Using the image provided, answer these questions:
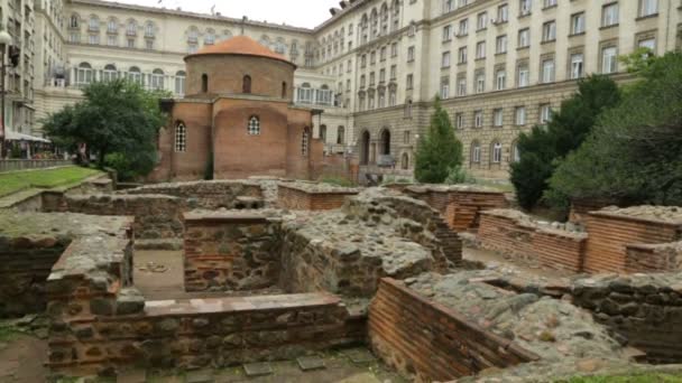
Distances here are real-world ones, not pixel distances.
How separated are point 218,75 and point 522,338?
33.2 meters

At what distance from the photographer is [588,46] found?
31.4m

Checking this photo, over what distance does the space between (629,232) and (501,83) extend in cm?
3141

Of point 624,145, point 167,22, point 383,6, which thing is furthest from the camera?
point 167,22

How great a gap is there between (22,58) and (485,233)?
126 feet

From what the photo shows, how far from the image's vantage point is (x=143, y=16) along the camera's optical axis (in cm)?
6500

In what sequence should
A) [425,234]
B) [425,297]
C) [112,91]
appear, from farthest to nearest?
[112,91]
[425,234]
[425,297]

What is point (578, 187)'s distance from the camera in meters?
13.7

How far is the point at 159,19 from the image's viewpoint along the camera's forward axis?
6550cm

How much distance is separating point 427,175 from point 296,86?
36285 mm

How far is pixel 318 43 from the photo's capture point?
2746 inches

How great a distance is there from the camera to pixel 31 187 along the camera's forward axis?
39.0 ft

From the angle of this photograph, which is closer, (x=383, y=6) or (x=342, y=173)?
(x=342, y=173)

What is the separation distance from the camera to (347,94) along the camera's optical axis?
59781mm

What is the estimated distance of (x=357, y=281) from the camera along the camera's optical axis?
17.5 feet

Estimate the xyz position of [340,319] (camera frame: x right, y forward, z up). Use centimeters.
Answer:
(-1, 499, -121)

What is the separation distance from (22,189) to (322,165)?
84.7ft

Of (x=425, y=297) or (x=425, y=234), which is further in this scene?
(x=425, y=234)

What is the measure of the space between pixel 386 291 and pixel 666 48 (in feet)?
93.3

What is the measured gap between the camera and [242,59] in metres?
34.0

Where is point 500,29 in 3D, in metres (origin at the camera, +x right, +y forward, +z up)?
(11.47, 38.06, 11.63)

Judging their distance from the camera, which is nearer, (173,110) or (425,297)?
(425,297)

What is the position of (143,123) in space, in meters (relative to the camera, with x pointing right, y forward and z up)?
(-9.68, 25.94, 3.32)
